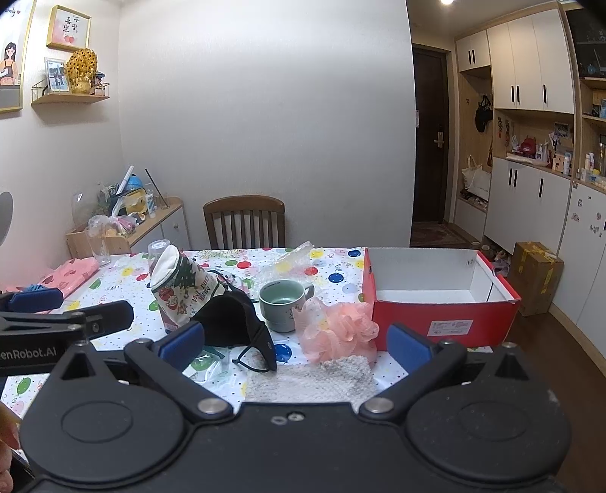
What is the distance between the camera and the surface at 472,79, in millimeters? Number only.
2211
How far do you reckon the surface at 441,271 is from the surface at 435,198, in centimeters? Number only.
289.0
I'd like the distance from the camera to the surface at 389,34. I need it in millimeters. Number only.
1074
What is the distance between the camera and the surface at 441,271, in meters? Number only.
0.591
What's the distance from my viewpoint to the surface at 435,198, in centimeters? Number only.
304.7
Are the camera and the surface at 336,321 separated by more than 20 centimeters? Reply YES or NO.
YES
